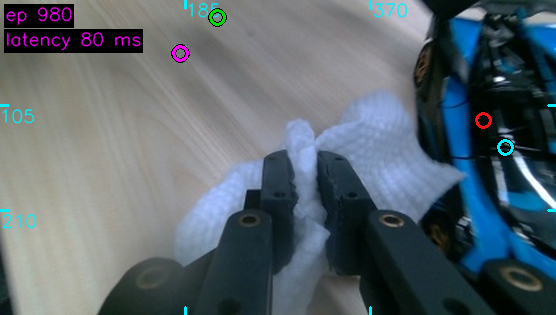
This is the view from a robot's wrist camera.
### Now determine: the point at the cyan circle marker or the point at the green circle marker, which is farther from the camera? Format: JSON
{"value": "point at the green circle marker"}

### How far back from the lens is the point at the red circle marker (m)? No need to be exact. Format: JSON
{"value_m": 0.10}

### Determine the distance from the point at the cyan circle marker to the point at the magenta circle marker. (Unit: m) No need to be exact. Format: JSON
{"value_m": 0.16}

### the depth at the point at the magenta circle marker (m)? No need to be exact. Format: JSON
{"value_m": 0.17}

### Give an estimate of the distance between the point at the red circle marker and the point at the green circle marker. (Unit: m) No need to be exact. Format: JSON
{"value_m": 0.16}

